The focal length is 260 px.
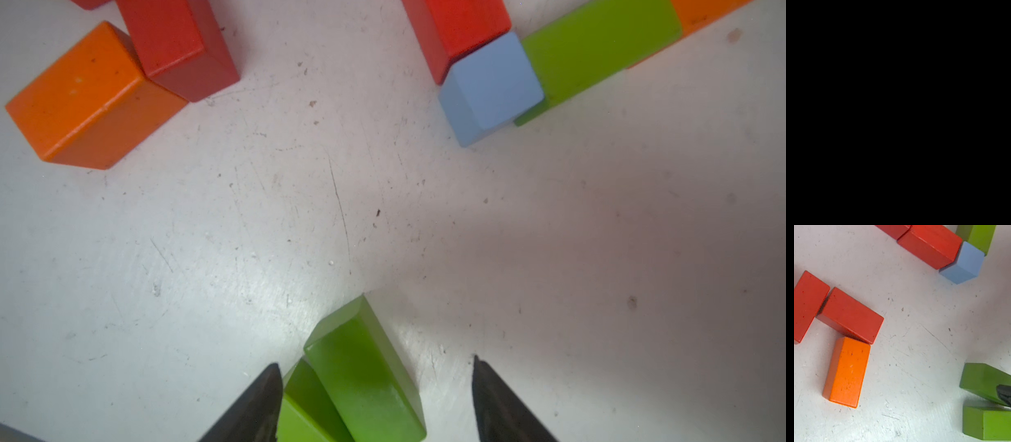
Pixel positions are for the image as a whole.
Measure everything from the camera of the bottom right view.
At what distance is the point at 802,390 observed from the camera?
0.794ft

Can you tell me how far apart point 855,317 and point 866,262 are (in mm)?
74

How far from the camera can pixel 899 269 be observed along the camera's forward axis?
31.1 cm

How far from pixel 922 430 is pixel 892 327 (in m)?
0.111

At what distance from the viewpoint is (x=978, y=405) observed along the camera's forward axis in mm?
349

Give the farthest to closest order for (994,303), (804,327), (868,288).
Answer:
1. (994,303)
2. (868,288)
3. (804,327)

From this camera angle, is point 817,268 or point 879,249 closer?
point 817,268

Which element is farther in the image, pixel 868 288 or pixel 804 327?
pixel 868 288

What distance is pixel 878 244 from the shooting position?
0.300m

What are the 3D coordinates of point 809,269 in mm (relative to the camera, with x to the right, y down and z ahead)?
(-97, -64, 256)

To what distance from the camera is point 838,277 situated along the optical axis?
27.2 centimetres

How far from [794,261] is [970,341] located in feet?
0.742

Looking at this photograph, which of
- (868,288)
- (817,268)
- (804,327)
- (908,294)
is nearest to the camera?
(804,327)

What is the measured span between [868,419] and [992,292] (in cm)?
21.8

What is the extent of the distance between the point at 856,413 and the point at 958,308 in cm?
17.1

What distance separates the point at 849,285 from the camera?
278mm

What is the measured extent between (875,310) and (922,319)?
0.058 m

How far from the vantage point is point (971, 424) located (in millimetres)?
326

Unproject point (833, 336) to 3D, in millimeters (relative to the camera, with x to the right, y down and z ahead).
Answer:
(-72, 3, 264)

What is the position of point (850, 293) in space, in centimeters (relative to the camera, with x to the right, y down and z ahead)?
(-5.7, -4.1, 27.7)

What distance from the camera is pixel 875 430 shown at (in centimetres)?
27.9

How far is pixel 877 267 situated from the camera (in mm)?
297
